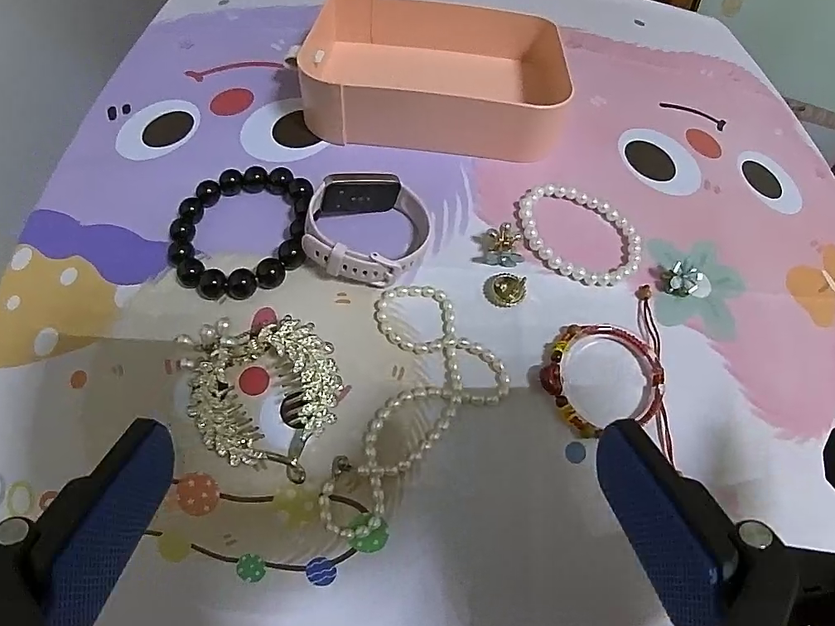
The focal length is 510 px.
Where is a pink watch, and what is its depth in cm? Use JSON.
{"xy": [363, 192], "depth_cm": 27.2}
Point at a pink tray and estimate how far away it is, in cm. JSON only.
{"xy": [390, 72], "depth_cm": 36.5}
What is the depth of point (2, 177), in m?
0.735
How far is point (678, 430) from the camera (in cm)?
21.6
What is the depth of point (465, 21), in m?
0.357
